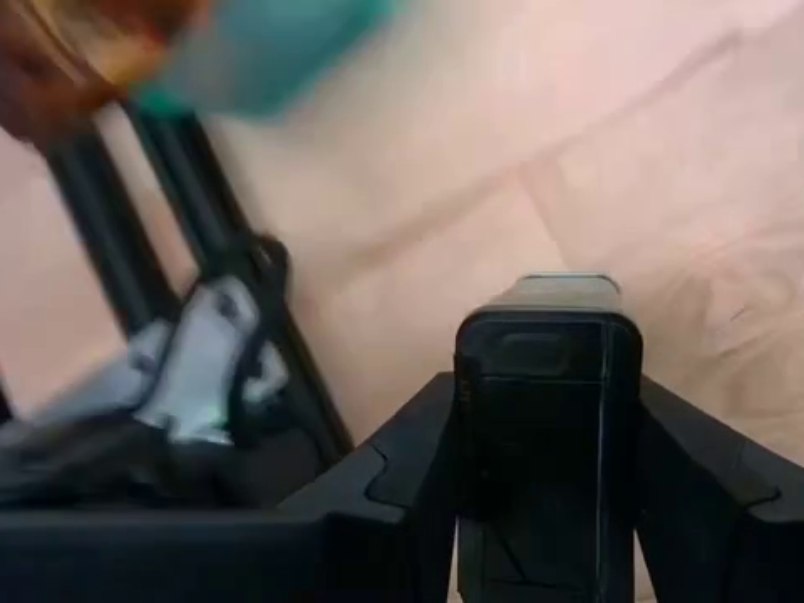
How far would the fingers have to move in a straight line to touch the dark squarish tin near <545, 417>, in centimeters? About 2.2 cm.
